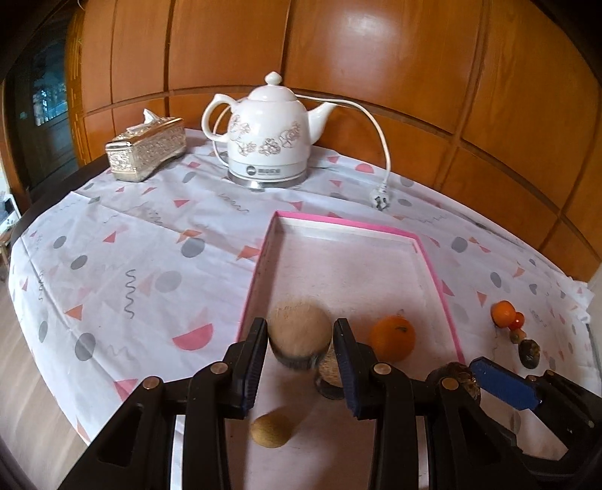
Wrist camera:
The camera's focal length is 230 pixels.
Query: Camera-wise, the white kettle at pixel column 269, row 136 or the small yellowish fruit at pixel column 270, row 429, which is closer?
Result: The small yellowish fruit.
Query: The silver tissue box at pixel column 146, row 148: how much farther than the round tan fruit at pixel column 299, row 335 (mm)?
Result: About 242 millimetres.
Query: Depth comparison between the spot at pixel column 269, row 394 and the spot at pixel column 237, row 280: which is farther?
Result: The spot at pixel column 237, row 280.
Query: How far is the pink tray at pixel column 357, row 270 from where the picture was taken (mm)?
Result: About 250 millimetres.
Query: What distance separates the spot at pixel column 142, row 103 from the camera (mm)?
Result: About 487 millimetres.
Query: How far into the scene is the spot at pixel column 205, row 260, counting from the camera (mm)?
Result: About 237 millimetres.
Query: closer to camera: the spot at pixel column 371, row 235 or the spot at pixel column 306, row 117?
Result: The spot at pixel column 371, row 235.
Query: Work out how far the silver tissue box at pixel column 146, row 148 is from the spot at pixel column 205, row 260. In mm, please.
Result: About 319 millimetres.
